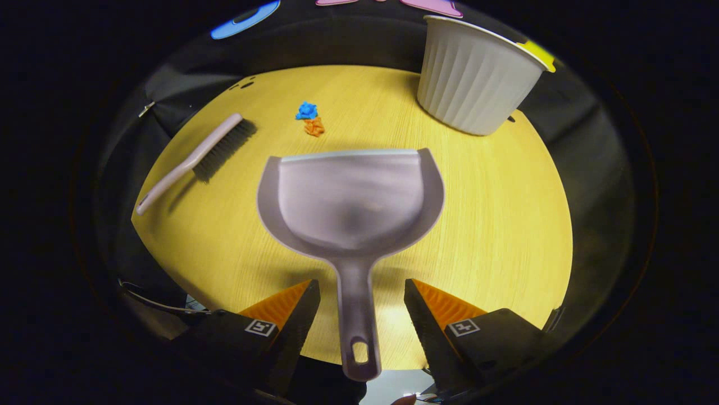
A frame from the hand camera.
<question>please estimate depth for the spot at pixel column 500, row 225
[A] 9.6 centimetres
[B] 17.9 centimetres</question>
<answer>B</answer>
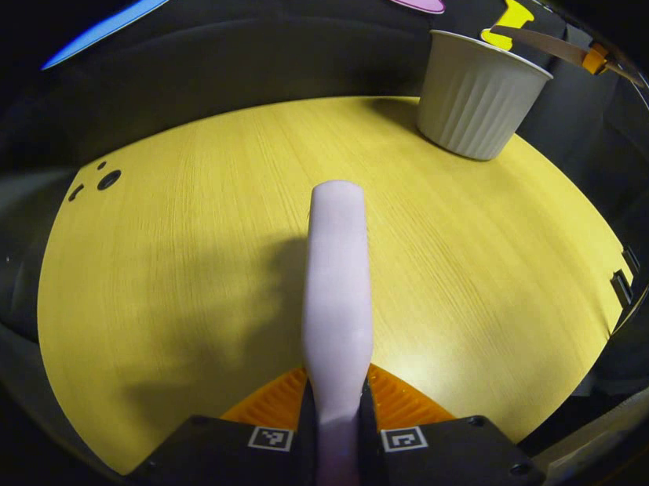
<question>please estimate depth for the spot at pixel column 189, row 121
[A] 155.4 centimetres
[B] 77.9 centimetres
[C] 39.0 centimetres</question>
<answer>C</answer>
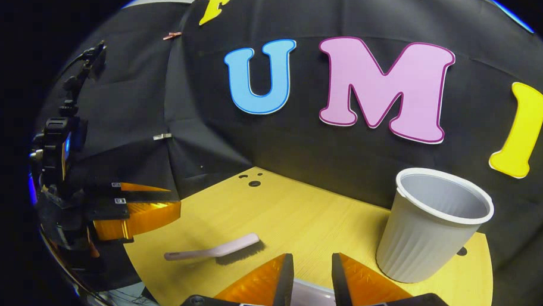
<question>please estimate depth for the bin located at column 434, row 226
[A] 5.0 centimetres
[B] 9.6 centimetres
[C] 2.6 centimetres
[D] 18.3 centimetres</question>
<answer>D</answer>
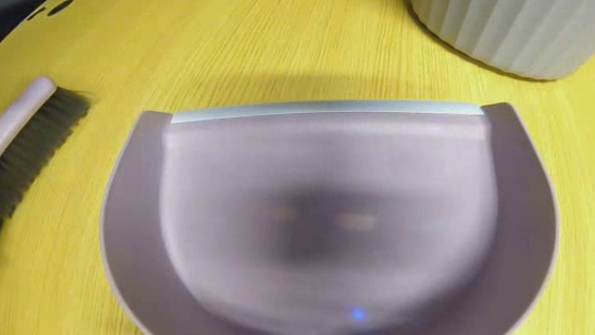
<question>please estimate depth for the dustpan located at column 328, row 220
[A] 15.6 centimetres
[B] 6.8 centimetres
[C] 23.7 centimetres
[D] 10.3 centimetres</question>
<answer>A</answer>
